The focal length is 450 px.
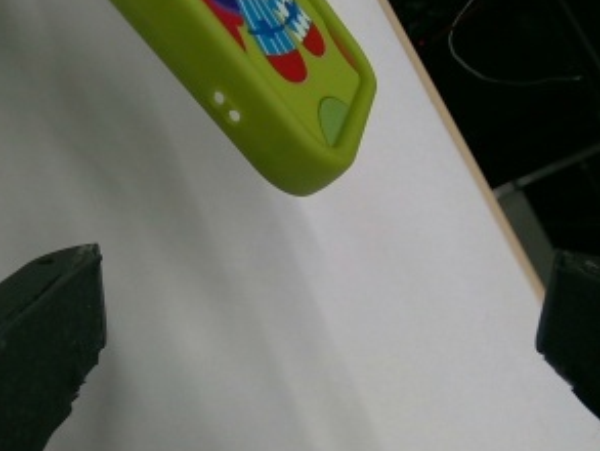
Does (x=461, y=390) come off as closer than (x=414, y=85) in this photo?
Yes

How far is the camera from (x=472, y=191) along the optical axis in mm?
384

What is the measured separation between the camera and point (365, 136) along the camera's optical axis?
0.958 ft

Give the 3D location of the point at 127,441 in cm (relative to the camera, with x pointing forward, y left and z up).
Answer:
(12.0, 4.8, -6.0)

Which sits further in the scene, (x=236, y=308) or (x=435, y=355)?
(x=435, y=355)

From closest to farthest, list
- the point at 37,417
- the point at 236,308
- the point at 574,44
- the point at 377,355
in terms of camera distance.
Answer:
the point at 37,417
the point at 236,308
the point at 377,355
the point at 574,44

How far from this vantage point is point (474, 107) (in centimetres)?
144.1

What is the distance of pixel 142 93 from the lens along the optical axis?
0.17 meters

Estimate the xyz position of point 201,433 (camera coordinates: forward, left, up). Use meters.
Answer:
(0.136, 0.030, -0.064)

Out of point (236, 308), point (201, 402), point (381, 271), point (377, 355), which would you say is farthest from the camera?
point (381, 271)

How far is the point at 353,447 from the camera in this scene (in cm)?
17.5

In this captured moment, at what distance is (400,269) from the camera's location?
253mm

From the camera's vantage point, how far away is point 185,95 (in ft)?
0.63

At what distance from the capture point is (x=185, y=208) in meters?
0.17

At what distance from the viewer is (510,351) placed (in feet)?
1.01

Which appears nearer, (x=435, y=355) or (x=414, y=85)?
(x=435, y=355)

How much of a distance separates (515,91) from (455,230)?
1.23 meters

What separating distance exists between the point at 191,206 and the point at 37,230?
56mm

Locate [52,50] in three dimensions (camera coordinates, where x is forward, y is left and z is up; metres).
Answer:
(0.154, 0.089, 0.063)

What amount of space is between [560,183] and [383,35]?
1.40m

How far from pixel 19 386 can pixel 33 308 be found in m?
0.01

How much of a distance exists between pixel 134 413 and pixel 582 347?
4.38 inches

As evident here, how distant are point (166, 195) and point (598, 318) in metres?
0.13
